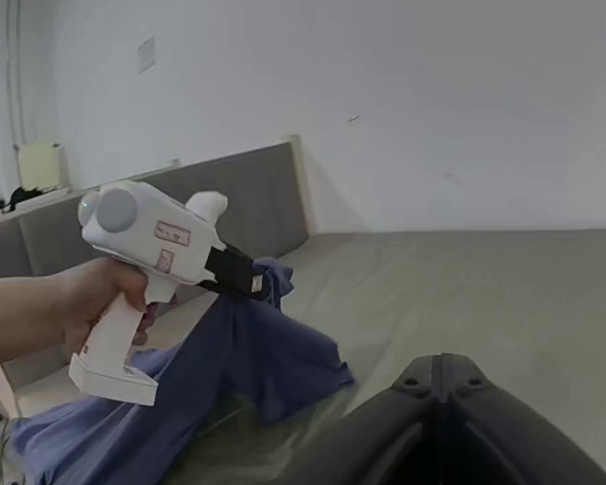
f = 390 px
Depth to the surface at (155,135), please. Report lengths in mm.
That's 2201 mm.

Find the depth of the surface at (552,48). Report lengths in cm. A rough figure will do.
Around 80 cm.

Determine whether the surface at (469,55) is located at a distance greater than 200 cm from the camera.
no

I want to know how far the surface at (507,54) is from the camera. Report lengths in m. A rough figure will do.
About 0.89 m from the camera.

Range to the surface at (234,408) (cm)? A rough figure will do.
The camera is 63 cm from the surface at (234,408).

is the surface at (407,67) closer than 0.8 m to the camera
no

